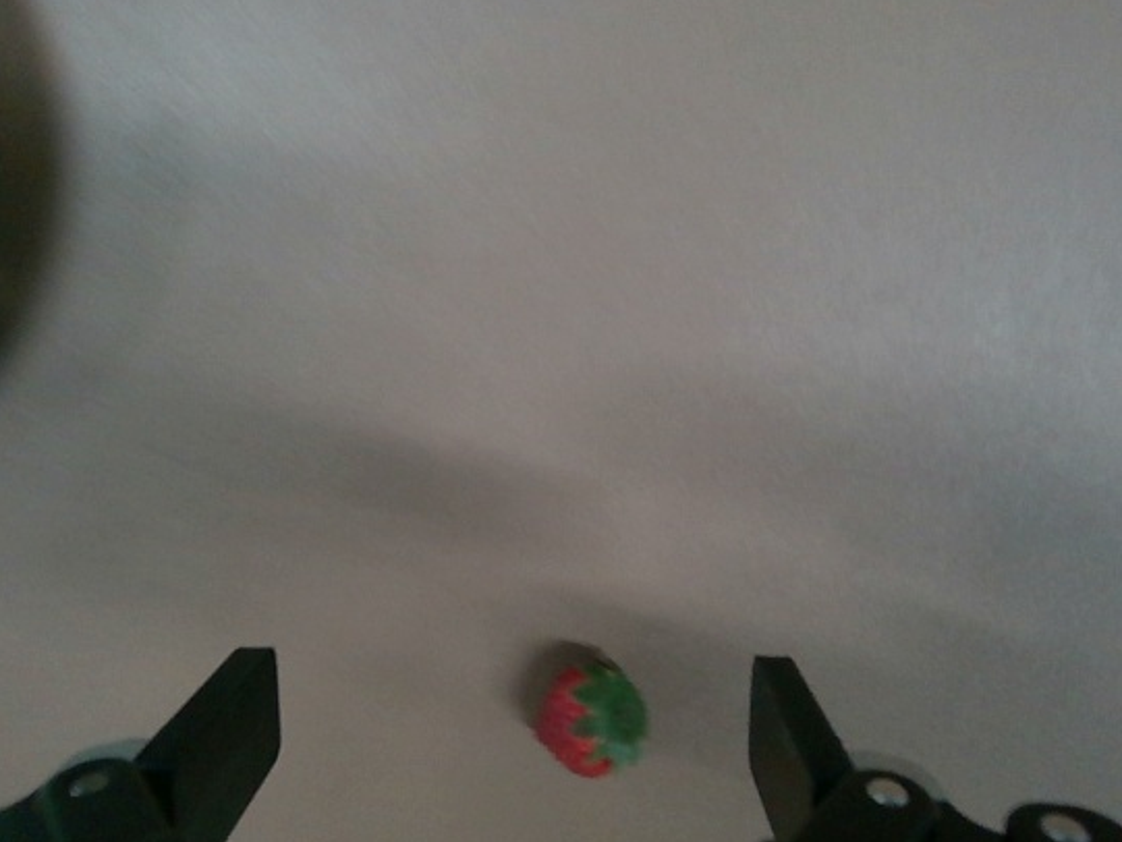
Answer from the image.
the strawberry physical width (m) = 0.031
the strawberry depth from viewpoint (m) = 0.227
